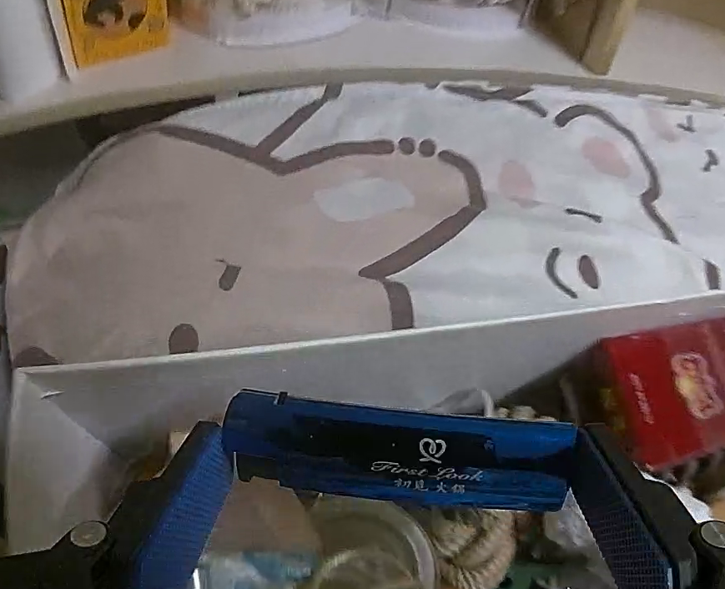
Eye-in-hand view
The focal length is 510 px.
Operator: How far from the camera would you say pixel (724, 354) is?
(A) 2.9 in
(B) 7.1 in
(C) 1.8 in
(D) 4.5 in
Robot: (B)
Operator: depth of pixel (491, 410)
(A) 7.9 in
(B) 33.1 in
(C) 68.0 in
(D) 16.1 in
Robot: (A)
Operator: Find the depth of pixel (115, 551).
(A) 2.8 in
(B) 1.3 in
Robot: (A)
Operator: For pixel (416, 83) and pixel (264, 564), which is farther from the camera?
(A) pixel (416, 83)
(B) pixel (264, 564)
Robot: (A)
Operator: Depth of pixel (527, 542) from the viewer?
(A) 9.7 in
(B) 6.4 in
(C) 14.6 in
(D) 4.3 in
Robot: (B)
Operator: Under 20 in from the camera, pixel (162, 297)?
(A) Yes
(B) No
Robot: (A)
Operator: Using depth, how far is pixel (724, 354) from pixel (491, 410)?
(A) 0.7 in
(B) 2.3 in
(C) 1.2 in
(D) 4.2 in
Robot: (D)
